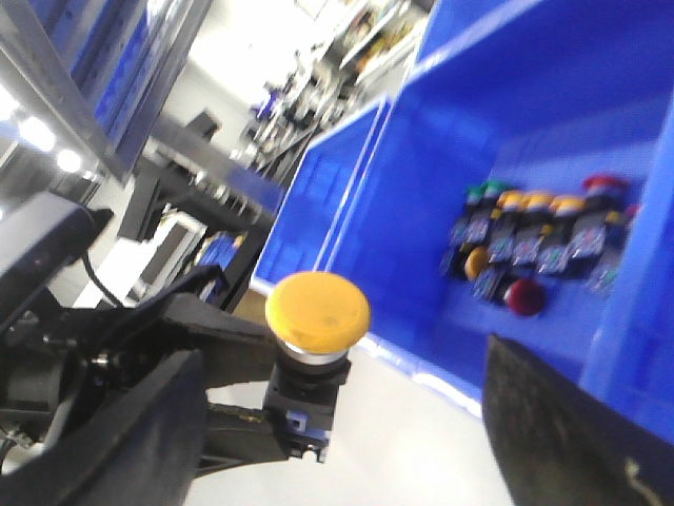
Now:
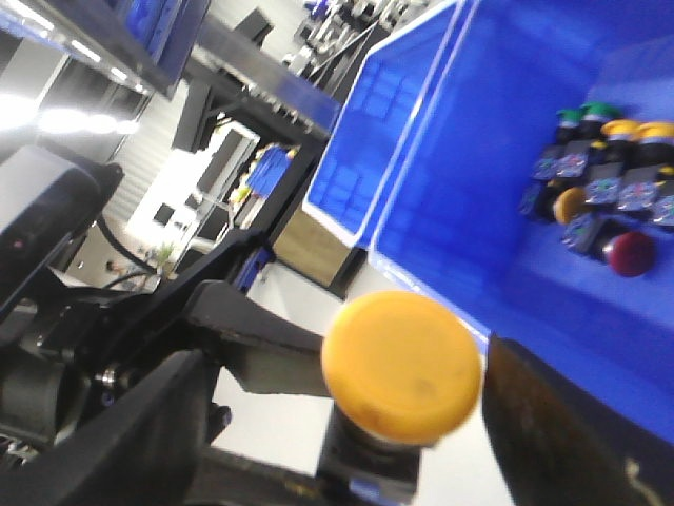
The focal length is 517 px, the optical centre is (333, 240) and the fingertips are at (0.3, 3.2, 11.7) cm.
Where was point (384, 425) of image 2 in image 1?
[306, 341]
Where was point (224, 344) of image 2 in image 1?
[192, 336]
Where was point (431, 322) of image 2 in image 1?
[337, 288]
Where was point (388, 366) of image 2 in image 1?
[305, 309]
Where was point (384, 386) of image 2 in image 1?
[305, 320]
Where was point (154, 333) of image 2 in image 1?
[130, 333]
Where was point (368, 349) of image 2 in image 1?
[292, 299]
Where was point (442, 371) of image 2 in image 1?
[343, 312]
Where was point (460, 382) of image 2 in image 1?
[354, 317]
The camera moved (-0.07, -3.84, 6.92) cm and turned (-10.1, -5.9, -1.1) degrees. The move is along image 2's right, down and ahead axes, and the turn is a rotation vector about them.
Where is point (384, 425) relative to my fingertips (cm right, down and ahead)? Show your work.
Same point in image 1: (306, 341)
Lens distortion: small
Corrected for the turn = (306, 341) rotated by (10.1, 5.9, 1.1) degrees = (358, 249)
Shift in y = 249 - 425 = -176 px
Pixels from centre = 249 - 240 = 9 px
Depth = (focal length · move down - pixels from centre · move ahead) / shift = (517 · (-3.84) - 9 · 6.92) / (-176) = (-1985.28 - 62.28) / (-176) = -2047.56 / (-176) = 11.6 cm
Right of the camera = (x - centre x) · depth / focal length = (384 - 333) · 11.6 / 517 = 1.1 cm
Down from the camera = (y - centre y) · depth / focal length = (425 - 240) · 11.6 / 517 = 4.2 cm
From the fingertips = (right, down, depth) - fingertips = (1.1, 4.2, 11.6) - (0.3, 3.2, 11.7) = (0.8, 1.0, -0.1) cm
Between the fingers? yes
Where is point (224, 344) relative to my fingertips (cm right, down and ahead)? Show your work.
Same point in image 1: (192, 336)
Lens distortion: small
Corrected for the turn = (192, 336) rotated by (10.1, 5.9, 1.1) degrees = (249, 241)
Shift in y = 241 - 344 = -103 px
Pixels from centre = 241 - 240 = 1 px
Depth = (focal length · move down - pixels from centre · move ahead) / shift = (517 · (-3.84) - 1 · 6.92) / (-103) = (-1985.28 - 6.92) / (-103) = -1992.2 / (-103) = 19.3 cm
Right of the camera = (x - centre x) · depth / focal length = (224 - 333) · 19.3 / 517 = -4.1 cm
Down from the camera = (y - centre y) · depth / focal length = (344 - 240) · 19.3 / 517 = 3.9 cm
From the fingertips = (right, down, depth) - fingertips = (-4.1, 3.9, 19.3) - (0.3, 3.2, 11.7) = (-4.4, 0.7, 7.6) cm
Between the fingers? no
